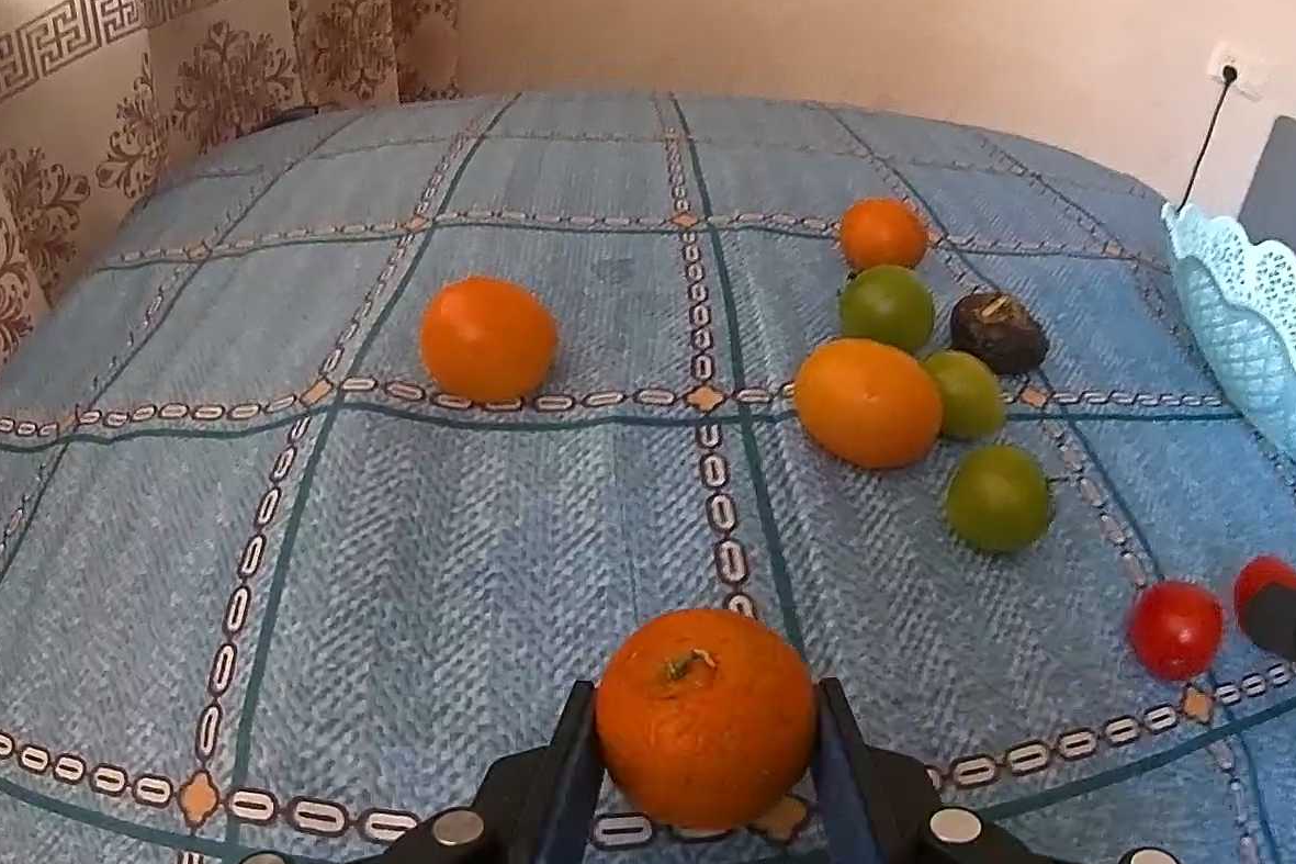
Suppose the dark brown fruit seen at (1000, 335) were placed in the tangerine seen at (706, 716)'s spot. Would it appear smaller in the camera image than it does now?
No.
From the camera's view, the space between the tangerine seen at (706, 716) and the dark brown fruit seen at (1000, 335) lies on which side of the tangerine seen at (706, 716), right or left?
Right.
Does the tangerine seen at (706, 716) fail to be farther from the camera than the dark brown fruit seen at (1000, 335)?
Yes.
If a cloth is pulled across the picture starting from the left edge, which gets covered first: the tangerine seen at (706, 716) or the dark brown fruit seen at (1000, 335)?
The tangerine.
